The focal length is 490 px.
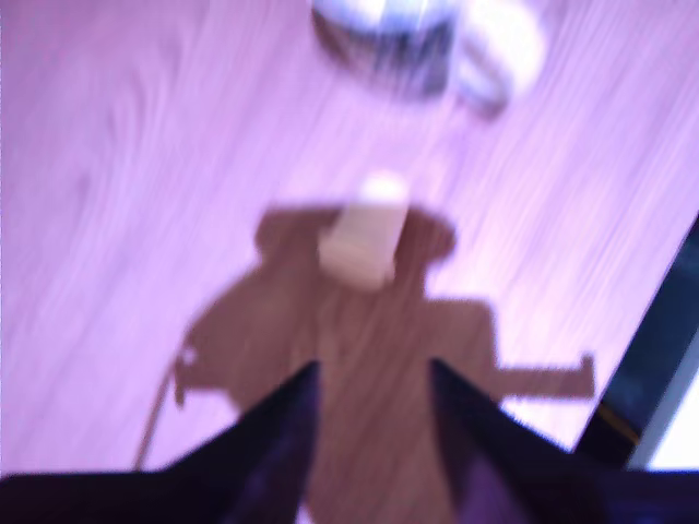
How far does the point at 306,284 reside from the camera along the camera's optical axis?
23.9cm

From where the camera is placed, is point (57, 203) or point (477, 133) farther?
point (57, 203)

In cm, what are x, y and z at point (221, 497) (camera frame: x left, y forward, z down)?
(1.7, 6.5, 3.0)

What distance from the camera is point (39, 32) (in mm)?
288

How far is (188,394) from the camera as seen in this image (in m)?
0.241

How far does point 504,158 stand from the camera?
23.2 cm

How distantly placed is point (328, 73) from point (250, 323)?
5.25 inches

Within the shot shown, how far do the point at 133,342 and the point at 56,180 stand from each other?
10.2 cm

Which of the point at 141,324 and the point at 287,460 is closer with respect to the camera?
the point at 287,460

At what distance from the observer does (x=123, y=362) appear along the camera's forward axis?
0.818ft

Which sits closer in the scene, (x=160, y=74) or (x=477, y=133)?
(x=477, y=133)

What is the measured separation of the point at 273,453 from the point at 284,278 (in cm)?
15.8

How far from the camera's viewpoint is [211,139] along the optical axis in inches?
10.23

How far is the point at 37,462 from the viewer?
0.819 feet

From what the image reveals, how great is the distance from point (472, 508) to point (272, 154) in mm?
201

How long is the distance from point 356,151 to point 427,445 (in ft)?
0.469

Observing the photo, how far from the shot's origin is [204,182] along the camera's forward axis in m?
0.256

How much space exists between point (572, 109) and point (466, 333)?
0.115 m

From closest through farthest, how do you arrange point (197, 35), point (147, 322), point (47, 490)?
point (47, 490) → point (147, 322) → point (197, 35)

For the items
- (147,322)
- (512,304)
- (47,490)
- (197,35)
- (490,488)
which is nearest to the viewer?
(47,490)

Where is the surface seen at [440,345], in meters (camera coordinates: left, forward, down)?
(-0.040, 0.224, 0.036)

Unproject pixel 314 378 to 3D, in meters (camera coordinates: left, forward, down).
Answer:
(0.009, 0.118, 0.027)

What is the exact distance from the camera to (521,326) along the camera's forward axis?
8.64 inches
